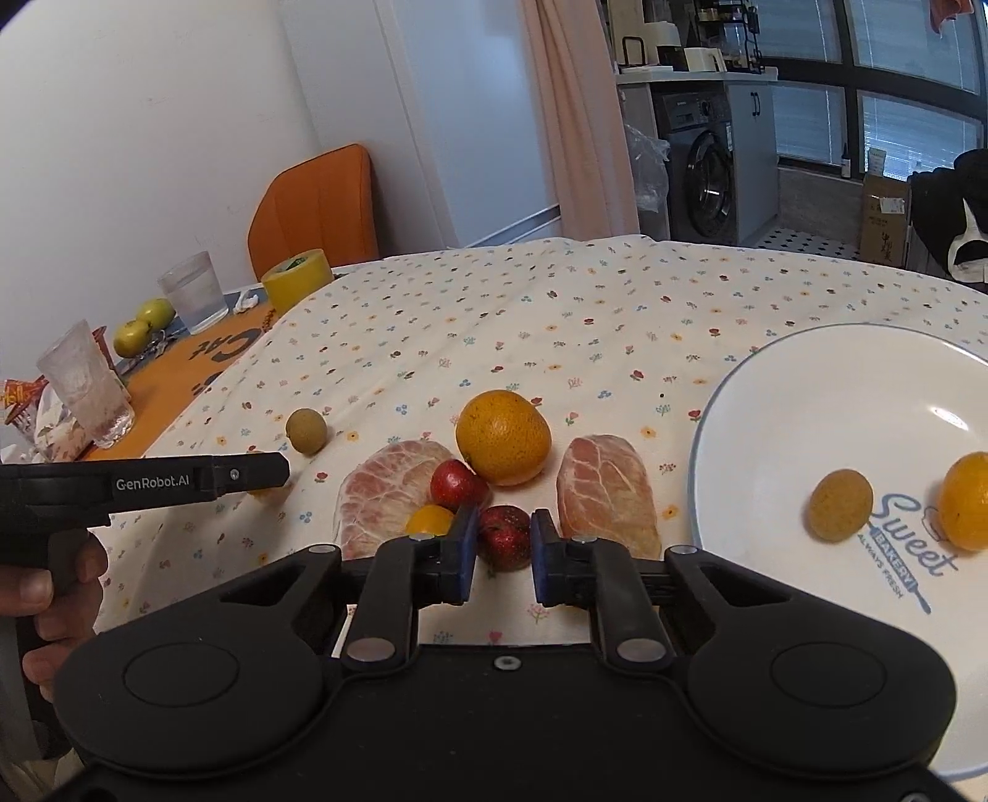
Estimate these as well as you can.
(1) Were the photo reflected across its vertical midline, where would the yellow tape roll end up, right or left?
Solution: Right
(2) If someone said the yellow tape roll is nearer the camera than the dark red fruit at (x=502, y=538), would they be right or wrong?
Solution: Wrong
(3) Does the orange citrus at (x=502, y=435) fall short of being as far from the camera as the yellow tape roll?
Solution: Yes
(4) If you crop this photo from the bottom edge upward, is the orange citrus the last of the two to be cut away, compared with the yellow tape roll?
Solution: No
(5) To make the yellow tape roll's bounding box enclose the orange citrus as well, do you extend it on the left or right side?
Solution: Right
